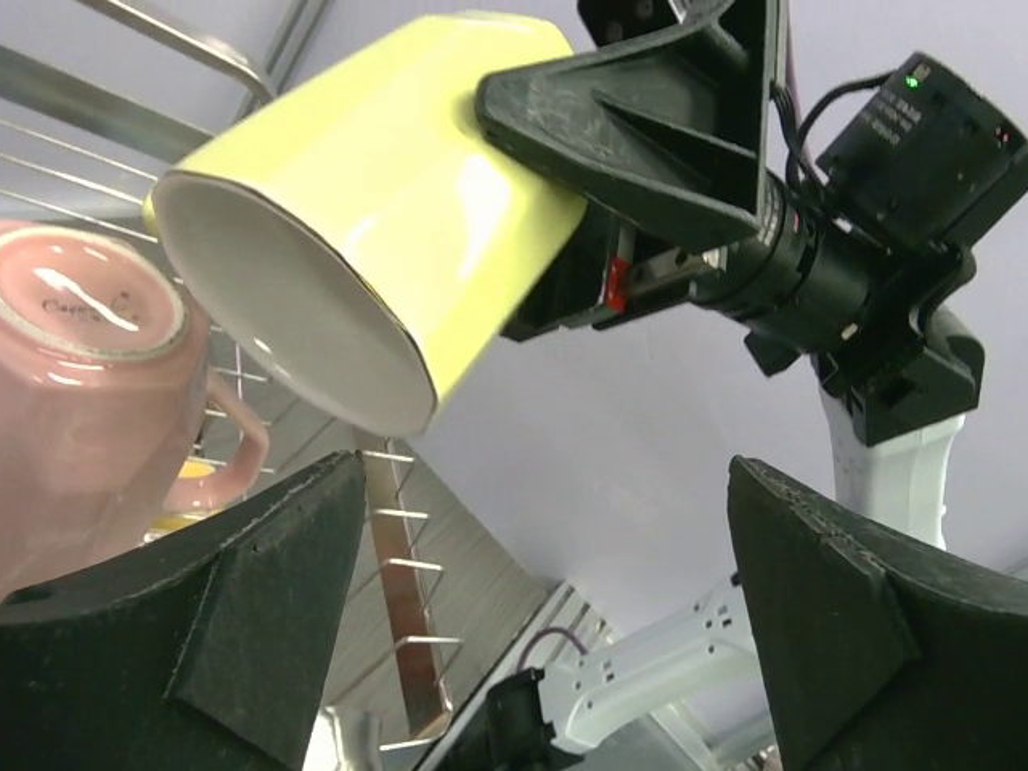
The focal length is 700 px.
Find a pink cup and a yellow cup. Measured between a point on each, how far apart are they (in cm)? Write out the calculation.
Pink cup: pixel (47, 381), depth: about 15.4 cm
Yellow cup: pixel (363, 236), depth: about 14.0 cm
Offset across the image: about 8.1 cm
Depth offset = 15.4 - 14.0 = 1.4 cm
Total distance = sqrt(offset across the image^2 + depth offset^2) = sqrt(8.1^2 + 1.4^2) = 8.2 cm
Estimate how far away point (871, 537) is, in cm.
9.8
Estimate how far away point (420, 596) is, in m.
0.282
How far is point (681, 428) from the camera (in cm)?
80.6
